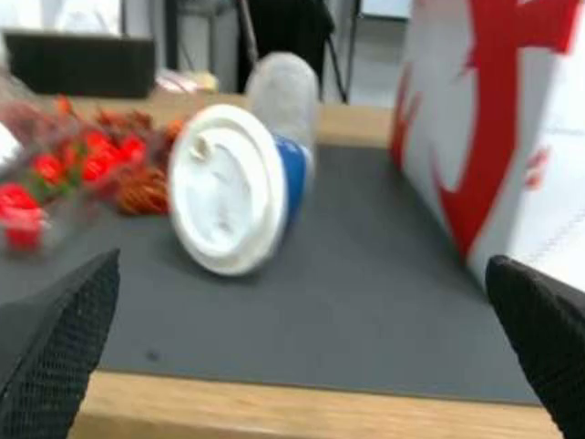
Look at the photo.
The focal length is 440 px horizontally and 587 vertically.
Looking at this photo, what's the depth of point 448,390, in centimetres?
~25.4 centimetres
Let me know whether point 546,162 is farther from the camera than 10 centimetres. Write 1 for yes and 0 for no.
1
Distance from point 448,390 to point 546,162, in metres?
~0.131 metres
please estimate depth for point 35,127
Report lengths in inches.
~18.6 inches
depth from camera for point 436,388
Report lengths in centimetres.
~25.5 centimetres
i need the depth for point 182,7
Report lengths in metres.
~1.760 metres
